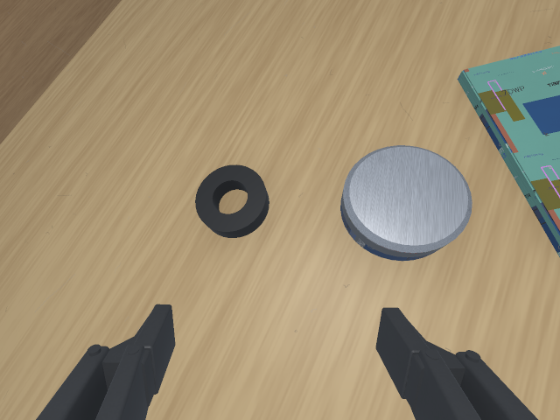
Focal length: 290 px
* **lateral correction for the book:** right
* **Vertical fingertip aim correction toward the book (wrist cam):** up
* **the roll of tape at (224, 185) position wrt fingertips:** left 3.9 cm, up 4.0 cm, forward 13.8 cm
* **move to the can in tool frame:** right 9.5 cm, up 4.2 cm, forward 7.8 cm
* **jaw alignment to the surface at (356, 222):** right 6.2 cm, up 2.7 cm
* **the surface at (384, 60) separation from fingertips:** 28.8 cm
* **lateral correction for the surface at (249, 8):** left
